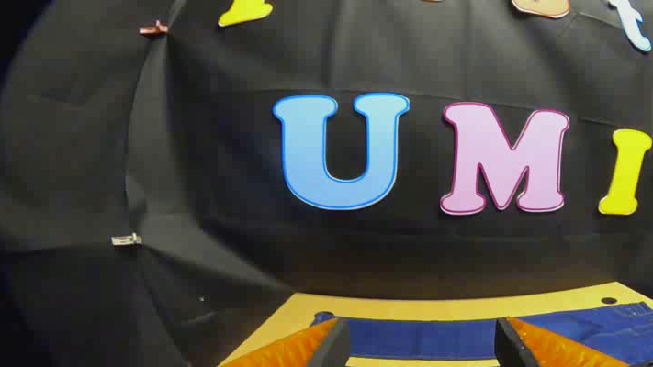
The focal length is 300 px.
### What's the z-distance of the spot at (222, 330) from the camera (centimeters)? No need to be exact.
Approximately 73 cm.

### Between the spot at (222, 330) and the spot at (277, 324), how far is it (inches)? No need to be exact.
About 8 in.

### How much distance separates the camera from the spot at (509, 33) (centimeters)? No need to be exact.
Estimated at 58 cm.

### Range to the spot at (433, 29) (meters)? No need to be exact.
Close to 0.62 m.

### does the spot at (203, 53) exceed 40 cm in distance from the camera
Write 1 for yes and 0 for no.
1

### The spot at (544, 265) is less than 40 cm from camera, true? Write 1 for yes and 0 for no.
0

